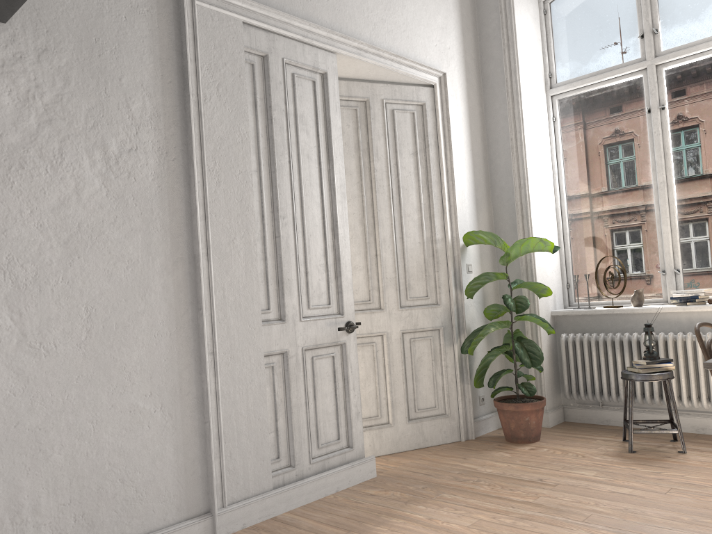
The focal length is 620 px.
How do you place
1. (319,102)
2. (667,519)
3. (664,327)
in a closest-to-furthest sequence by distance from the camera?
(667,519) → (319,102) → (664,327)

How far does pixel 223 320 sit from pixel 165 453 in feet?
2.38

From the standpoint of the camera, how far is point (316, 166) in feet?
13.0

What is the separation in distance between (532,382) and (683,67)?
275 cm

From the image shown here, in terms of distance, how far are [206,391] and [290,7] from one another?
7.82 ft

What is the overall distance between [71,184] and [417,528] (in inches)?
91.9

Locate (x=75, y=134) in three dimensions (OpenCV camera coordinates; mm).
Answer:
(-1278, -628, 2810)

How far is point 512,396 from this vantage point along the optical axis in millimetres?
4909

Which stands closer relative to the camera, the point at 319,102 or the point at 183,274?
the point at 183,274

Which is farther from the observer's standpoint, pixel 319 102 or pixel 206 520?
pixel 319 102

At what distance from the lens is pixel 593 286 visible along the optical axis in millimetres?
5303

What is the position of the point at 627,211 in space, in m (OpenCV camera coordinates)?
(2.24, -0.51, 5.09)

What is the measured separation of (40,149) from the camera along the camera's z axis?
2.69 metres

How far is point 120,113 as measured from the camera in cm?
297

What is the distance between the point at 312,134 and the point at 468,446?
2.55 m

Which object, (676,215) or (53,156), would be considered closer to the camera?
(53,156)

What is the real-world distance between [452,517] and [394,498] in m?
0.46

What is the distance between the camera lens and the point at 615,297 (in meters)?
4.98

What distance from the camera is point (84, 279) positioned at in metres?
2.79

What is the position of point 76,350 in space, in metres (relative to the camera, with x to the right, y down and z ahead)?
(-1.24, 0.35, 2.74)

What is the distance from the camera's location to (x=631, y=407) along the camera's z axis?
165 inches

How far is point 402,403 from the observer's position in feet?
15.2

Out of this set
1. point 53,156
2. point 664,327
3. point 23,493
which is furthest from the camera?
point 664,327
